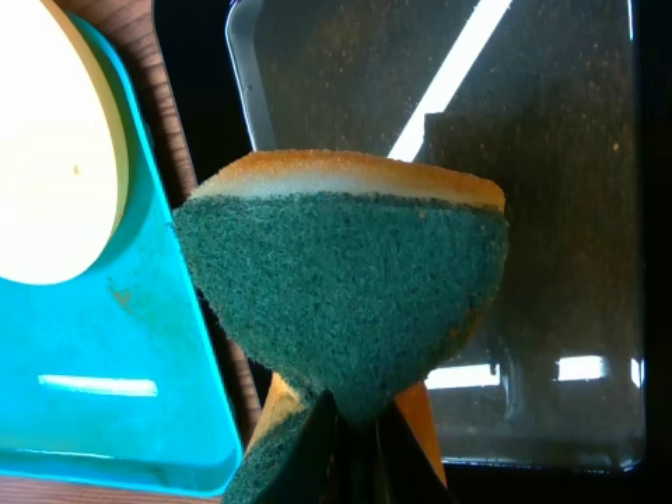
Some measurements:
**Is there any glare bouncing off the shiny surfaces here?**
Yes, bright white reflections show on both the blue tray and the dark tray.

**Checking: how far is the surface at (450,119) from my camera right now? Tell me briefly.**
19.5 cm from the camera.

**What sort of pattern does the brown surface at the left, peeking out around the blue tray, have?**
Wood grain

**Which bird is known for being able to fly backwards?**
The hummingbird

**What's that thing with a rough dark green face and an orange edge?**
It's a scouring sponge.

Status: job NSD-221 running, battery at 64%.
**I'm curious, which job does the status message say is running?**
The job running is NSD-221.

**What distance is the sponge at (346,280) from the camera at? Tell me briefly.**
8.3 cm, roughly.

